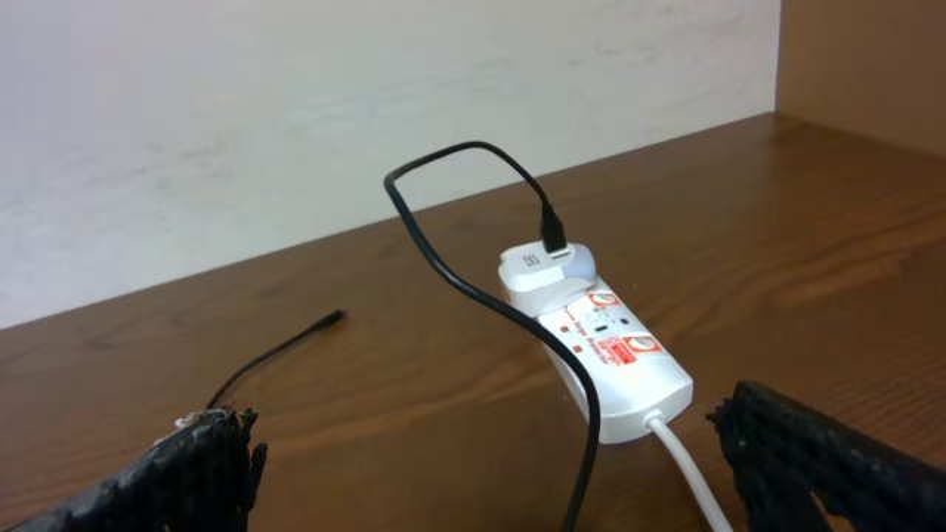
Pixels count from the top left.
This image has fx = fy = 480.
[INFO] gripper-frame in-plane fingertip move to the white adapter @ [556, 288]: 6.1 cm right and 8.8 cm down
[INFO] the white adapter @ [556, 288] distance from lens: 34.4 cm
